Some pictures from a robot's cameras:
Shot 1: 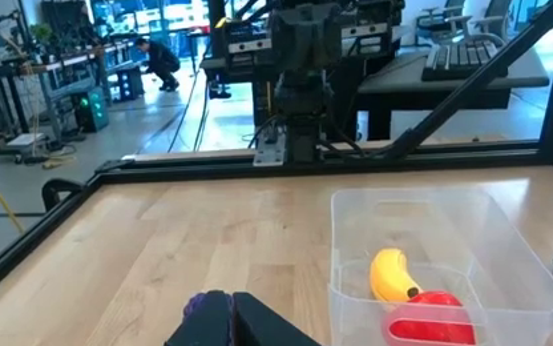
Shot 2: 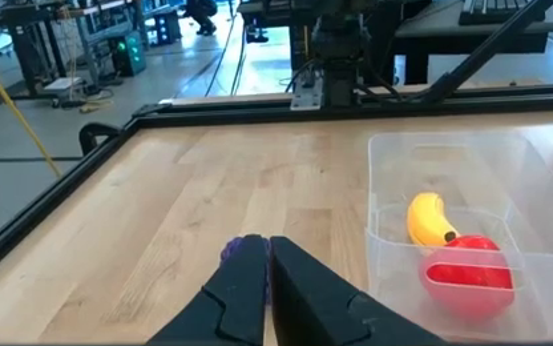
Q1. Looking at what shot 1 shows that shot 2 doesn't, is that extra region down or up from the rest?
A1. up

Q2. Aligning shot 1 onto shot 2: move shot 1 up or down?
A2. up

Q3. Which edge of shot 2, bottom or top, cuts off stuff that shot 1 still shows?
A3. top

